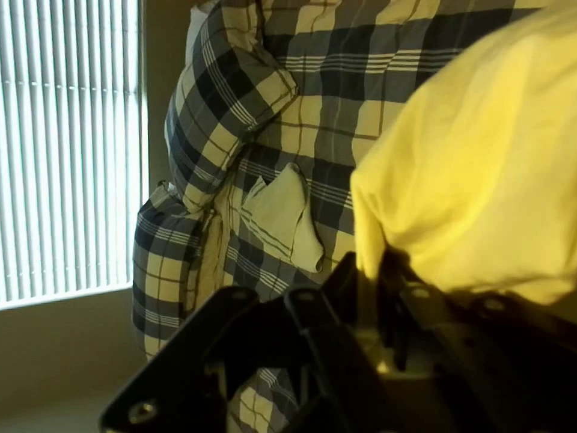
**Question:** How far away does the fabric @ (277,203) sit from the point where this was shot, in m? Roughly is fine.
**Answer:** about 1.2 m

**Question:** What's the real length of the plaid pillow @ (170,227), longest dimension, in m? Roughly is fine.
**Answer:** about 0.6 m

